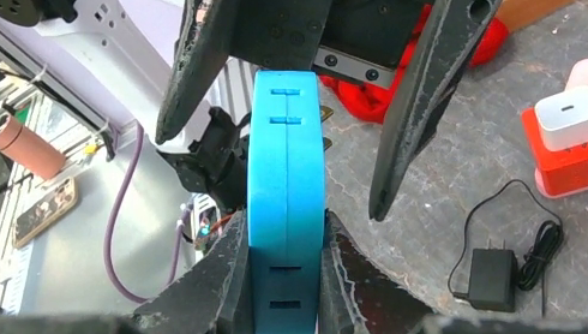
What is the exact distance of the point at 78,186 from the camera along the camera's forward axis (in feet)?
3.03

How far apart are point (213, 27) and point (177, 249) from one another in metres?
0.56

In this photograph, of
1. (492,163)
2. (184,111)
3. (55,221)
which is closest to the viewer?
(184,111)

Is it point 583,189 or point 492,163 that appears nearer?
point 583,189

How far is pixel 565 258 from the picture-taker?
1.464 feet

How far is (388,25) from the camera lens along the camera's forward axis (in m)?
0.23

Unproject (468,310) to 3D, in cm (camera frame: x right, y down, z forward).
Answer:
(15.6, 12.8, 46.3)

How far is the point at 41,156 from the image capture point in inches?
37.86

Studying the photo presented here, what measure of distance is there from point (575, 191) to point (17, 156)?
35.30 inches

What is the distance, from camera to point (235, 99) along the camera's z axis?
0.83 meters

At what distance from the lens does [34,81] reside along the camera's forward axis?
0.83 meters

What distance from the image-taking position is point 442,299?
0.48 m

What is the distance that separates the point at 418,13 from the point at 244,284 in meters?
0.16

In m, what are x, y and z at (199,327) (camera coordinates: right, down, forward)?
(-0.013, 0.022, 0.070)

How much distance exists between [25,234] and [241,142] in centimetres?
44.7

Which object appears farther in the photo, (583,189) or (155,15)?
(155,15)

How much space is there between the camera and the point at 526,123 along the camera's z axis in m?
0.43

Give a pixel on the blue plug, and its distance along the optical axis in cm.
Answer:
(286,209), 11.0 cm
